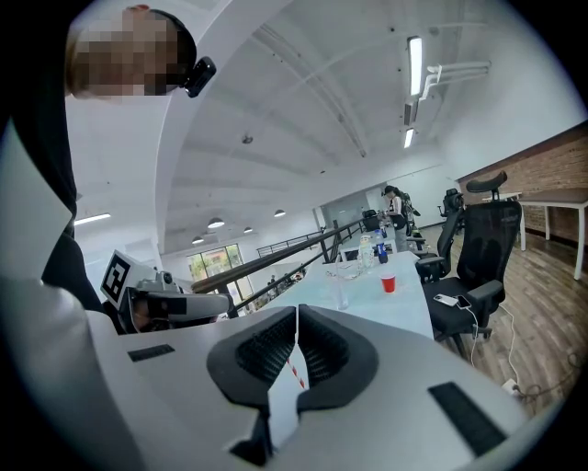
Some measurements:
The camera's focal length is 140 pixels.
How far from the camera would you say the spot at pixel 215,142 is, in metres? 2.50 meters.
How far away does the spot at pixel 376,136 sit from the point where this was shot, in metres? 3.75 meters.
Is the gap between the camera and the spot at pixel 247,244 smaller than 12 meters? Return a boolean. True
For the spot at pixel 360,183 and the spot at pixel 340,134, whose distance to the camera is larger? The spot at pixel 360,183.
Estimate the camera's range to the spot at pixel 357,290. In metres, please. 0.66 meters.
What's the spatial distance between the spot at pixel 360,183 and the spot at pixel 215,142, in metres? 5.04 meters.
